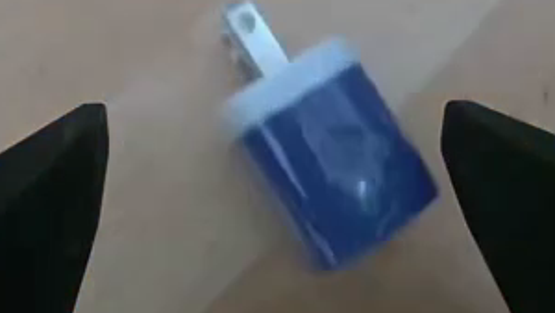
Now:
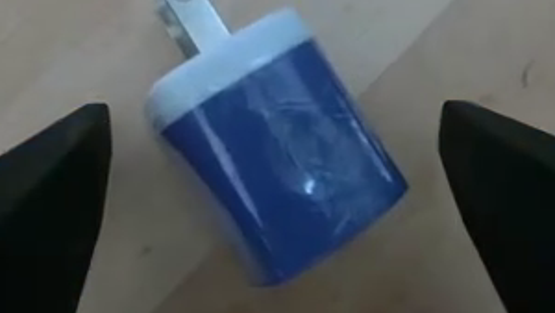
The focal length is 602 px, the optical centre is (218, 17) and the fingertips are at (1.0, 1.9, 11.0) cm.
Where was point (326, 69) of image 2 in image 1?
[371, 91]
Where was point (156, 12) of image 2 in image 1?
[220, 37]
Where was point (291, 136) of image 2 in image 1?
[341, 147]
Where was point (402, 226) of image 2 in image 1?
[438, 228]
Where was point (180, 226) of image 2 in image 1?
[244, 223]
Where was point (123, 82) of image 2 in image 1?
[192, 100]
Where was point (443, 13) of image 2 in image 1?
[470, 38]
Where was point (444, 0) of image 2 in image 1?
[472, 27]
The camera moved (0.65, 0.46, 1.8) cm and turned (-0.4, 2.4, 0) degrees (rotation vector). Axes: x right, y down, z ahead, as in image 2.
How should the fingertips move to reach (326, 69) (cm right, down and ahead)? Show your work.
In image 1: (371, 91)
Lens distortion: small
Without the rotation = (371, 91) rotated by (0.4, -2.4, 0) degrees = (344, 86)
Disparity in x = 344 - 326 = 18 px
Pixels from centre = 344 - 218 = 126 px
Depth = (focal length · move right - pixels from centre · move ahead) / disparity = (602 · 0.65 - 126 · 1.8) / 18 = (391.3 - 226.8) / 18 = 164.5 / 18 = 9.1 cm
Right of the camera = (x - centre x) · depth / focal length = (326 - 218) · 9.1 / 602 = 1.6 cm
Down from the camera = (y - centre y) · depth / focal length = (69 - 17) · 9.1 / 602 = 0.8 cm
Offset = (right, down, depth) - fingertips = (1.6, 0.8, 9.1) - (1.0, 1.9, 11.0) = (0.6, -1.1, -1.9) cm
Between the fingers? maybe
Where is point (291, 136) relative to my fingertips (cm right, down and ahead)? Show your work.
In image 1: (341, 147)
Lens distortion: small
Without the rotation = (341, 147) rotated by (0.4, -2.4, 0) degrees = (315, 142)
Disparity in x = 315 - 291 = 24 px
Pixels from centre = 315 - 218 = 97 px
Depth = (focal length · move right - pixels from centre · move ahead) / disparity = (602 · 0.65 - 97 · 1.8) / 24 = (391.3 - 174.6) / 24 = 216.7 / 24 = 9.0 cm
Right of the camera = (x - centre x) · depth / focal length = (291 - 218) · 9.0 / 602 = 1.1 cm
Down from the camera = (y - centre y) · depth / focal length = (136 - 17) · 9.0 / 602 = 1.8 cm
Offset = (right, down, depth) - fingertips = (1.1, 1.8, 9.0) - (1.0, 1.9, 11.0) = (0.1, -0.1, -2.0) cm
Between the fingers? yes
